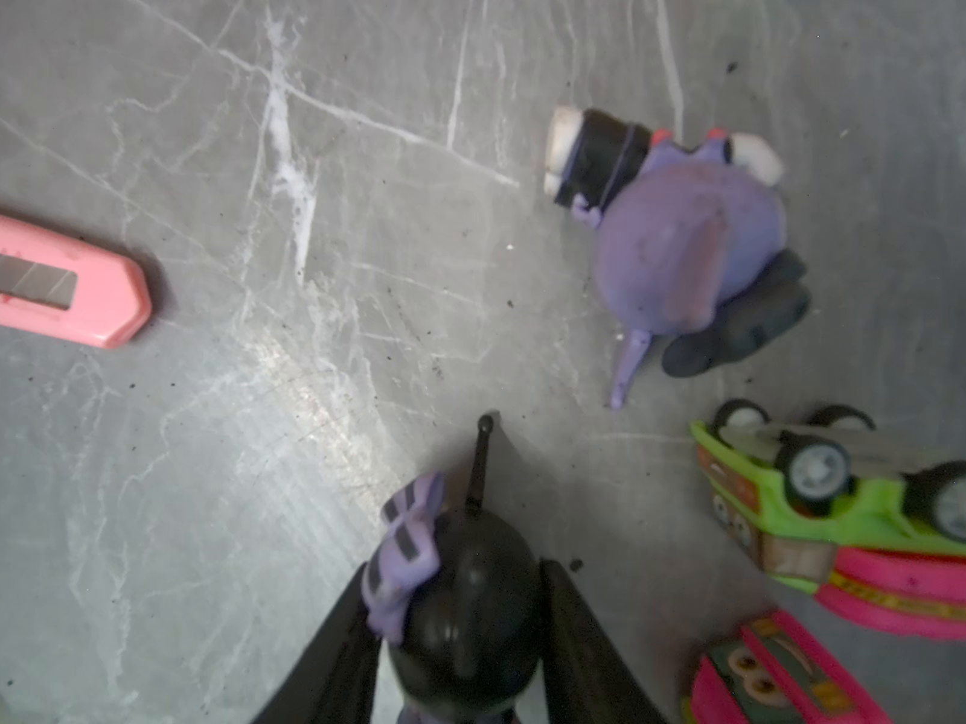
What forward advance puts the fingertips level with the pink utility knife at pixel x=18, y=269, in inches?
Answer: About 2.0 inches.
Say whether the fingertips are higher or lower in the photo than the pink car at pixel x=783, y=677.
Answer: The fingertips are higher in the photo.
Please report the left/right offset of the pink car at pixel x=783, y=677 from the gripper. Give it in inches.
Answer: Roughly 2.7 inches to the right.
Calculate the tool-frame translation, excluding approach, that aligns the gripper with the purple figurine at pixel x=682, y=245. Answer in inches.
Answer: Aligning the claw with the purple figurine at pixel x=682, y=245 in gripper coordinates takes 1.5 inches to the right and 2.8 inches up.
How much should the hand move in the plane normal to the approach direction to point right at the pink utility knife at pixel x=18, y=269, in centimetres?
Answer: To center the pink utility knife at pixel x=18, y=269 on the tool axis, the gripper moves 12.1 centimetres to the left and 5.6 centimetres up.
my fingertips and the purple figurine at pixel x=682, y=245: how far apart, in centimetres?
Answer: About 8.2 centimetres from the purple figurine at pixel x=682, y=245.
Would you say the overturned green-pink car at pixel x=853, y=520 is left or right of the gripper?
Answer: Right!
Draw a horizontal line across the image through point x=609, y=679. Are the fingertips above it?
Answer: Yes.
